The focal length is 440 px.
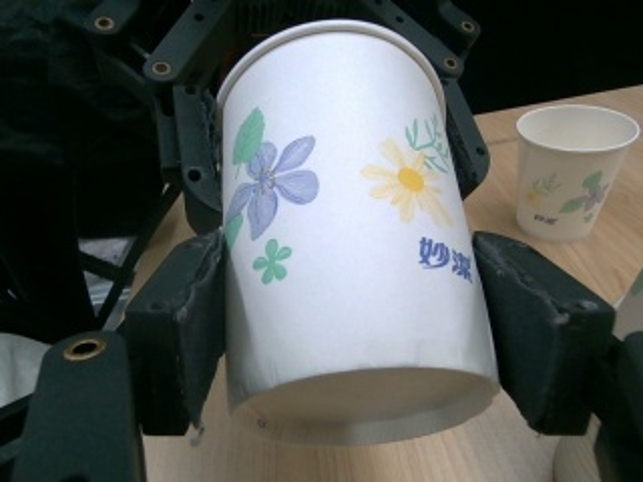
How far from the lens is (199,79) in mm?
139

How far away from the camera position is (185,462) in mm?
232

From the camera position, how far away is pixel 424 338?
0.07 meters

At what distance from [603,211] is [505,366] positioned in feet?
1.08

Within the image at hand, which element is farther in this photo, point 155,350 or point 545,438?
point 545,438

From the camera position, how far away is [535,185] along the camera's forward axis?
0.31m

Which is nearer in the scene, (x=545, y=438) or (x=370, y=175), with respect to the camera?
(x=370, y=175)

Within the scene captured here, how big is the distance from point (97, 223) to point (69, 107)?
1.29m

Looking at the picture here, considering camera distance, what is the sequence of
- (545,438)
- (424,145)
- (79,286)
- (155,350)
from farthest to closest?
(79,286), (545,438), (424,145), (155,350)

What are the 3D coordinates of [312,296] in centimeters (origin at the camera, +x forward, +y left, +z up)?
(7.0, 0.1, -0.9)

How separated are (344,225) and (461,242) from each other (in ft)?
0.08

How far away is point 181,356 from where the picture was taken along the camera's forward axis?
0.07 m

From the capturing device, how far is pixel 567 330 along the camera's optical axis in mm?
66

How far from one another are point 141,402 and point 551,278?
7.0 cm

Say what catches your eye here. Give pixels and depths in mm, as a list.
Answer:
- cup (348, 221): 74 mm

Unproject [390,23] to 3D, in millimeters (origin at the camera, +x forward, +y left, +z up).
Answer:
(152, -24, 76)

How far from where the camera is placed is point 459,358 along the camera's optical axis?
70 millimetres

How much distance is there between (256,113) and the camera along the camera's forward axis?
88mm
